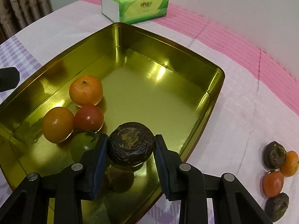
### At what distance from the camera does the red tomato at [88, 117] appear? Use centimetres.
14.6 cm

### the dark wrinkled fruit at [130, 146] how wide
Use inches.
1.3 in

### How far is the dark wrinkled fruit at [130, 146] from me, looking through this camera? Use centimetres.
10.0 cm

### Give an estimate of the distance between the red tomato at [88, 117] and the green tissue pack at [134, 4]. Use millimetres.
247 mm

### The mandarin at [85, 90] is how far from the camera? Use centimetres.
16.0 cm

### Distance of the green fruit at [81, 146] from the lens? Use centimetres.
12.5 cm

